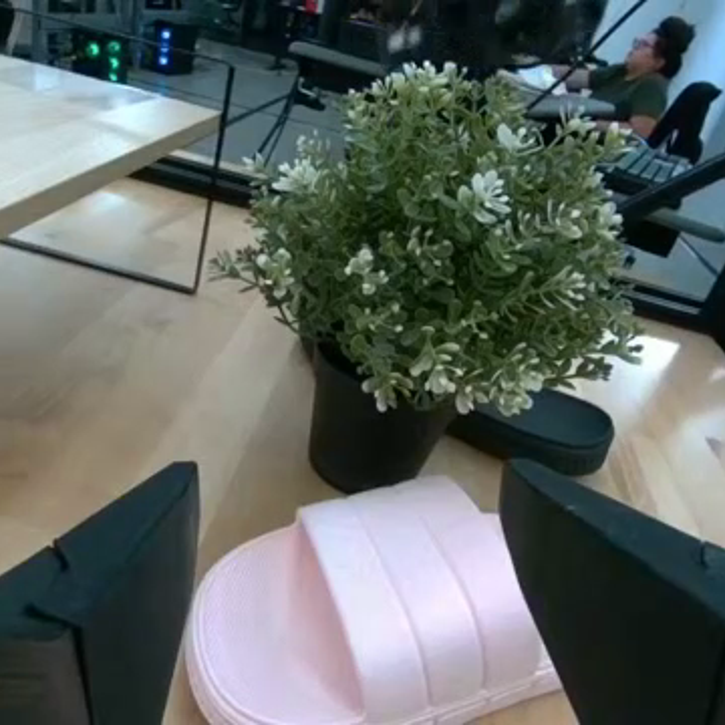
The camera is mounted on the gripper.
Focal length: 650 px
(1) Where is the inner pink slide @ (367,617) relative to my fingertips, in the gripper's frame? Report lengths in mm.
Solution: right 17, then down 109, then forward 94
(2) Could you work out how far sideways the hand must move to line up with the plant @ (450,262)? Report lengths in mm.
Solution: right 54
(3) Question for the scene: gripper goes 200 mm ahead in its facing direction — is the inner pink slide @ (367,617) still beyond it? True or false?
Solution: False.
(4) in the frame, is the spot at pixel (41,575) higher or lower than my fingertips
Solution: Lower.
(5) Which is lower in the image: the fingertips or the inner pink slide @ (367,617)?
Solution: The inner pink slide @ (367,617).
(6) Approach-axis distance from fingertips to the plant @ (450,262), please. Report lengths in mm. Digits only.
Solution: 168
